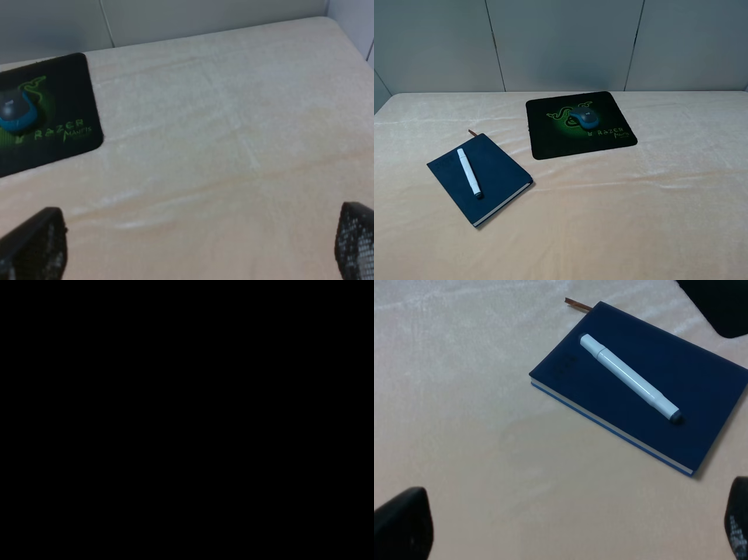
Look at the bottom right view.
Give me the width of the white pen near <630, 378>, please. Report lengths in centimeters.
1.9 centimeters.
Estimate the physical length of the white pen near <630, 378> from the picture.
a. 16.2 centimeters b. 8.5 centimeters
a
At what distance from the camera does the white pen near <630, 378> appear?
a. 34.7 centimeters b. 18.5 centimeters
a
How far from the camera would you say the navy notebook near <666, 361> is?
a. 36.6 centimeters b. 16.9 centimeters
a
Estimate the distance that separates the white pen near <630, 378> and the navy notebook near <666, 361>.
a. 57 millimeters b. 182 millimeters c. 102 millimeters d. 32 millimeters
a
